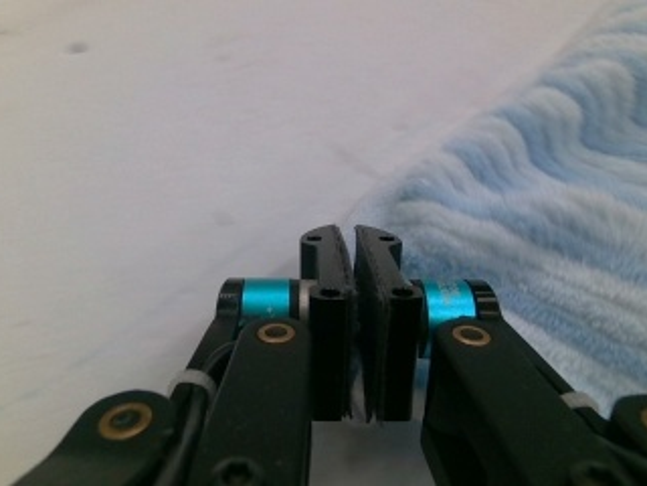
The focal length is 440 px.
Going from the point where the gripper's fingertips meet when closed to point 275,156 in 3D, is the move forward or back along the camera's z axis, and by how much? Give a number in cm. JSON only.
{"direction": "forward", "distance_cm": 2.6}

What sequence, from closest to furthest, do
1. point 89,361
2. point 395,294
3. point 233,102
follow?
point 395,294 < point 89,361 < point 233,102

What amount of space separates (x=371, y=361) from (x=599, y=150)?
9.9 centimetres

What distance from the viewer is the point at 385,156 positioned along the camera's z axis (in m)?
0.140

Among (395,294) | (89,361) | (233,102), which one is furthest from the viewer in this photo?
(233,102)

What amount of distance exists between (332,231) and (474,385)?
0.048 meters

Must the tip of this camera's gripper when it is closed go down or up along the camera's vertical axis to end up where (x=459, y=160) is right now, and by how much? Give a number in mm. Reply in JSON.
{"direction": "up", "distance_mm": 30}

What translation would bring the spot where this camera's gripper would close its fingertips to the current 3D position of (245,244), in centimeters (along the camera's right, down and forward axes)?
(-2.7, -0.7, 1.0)

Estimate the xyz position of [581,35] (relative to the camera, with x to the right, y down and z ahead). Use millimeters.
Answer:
(98, -79, 170)

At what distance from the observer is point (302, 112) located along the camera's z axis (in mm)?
149

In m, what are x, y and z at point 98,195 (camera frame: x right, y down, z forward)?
(-0.069, -0.015, 0.132)

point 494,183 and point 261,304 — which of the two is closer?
point 261,304

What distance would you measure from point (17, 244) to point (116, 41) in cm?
9.1

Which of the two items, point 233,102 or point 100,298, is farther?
point 233,102

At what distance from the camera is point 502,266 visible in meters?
0.101

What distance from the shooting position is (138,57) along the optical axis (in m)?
0.163

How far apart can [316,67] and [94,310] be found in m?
0.111

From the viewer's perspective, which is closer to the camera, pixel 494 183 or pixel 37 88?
pixel 494 183

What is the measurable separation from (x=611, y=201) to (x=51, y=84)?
182 mm

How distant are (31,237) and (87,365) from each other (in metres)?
0.045

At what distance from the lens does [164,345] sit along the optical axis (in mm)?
109

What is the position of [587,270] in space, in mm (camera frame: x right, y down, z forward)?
(59, 6, 100)

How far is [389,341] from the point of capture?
76 mm

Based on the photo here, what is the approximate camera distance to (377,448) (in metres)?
0.094

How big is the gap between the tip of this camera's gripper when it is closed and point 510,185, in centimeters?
5.0

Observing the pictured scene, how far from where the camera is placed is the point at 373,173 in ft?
0.450

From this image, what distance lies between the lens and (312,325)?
0.254 ft
